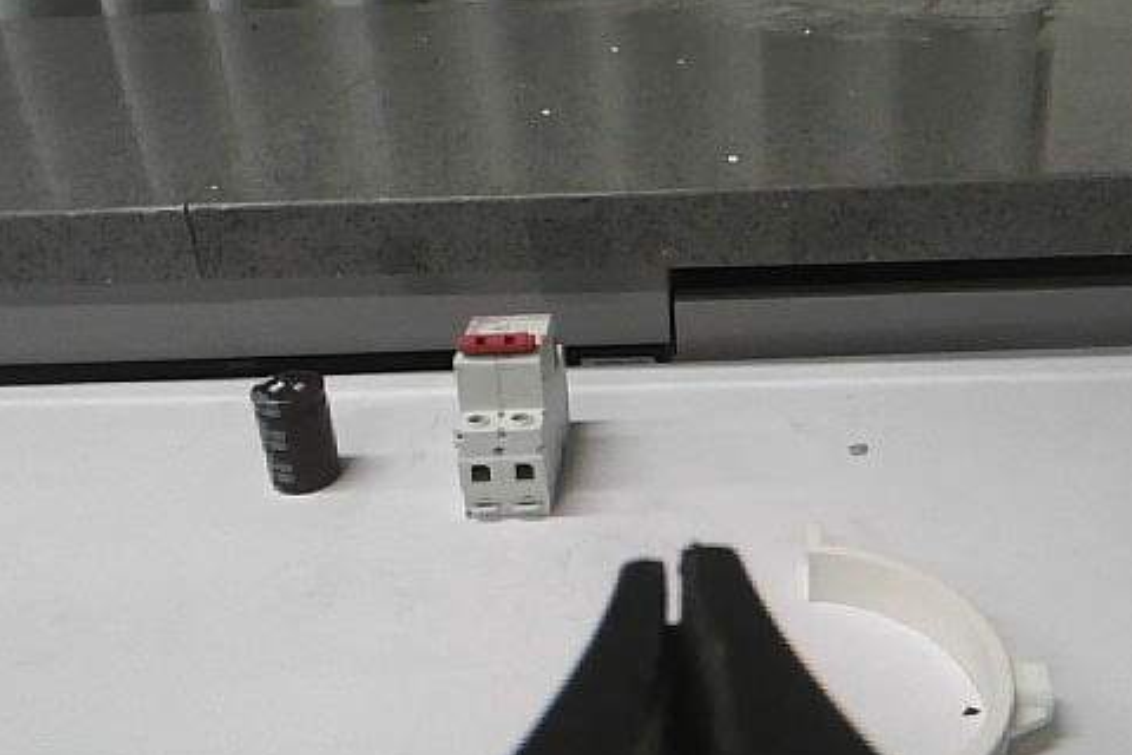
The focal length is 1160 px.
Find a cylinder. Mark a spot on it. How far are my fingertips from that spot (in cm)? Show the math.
Where the fingertips would meet: pixel (699, 645), depth ≈ 11.7 cm
Cylinder: pixel (291, 406), depth ≈ 48.5 cm
Ahead = object depth - fingertip depth = 48.5 - 11.7 = 36.8 cm
Right of the fingertips ≈ -16.0 cm
Down from the fingertips ≈ 0.2 cm
Distance = sqrt(ahead^2 + right^2 + down^2) = sqrt(36.8^2 + (-16.0)^2 + 0.2^2) = 40.1 cm
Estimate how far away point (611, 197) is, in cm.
54.3
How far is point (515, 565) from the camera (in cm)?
44.8
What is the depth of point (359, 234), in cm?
55.6
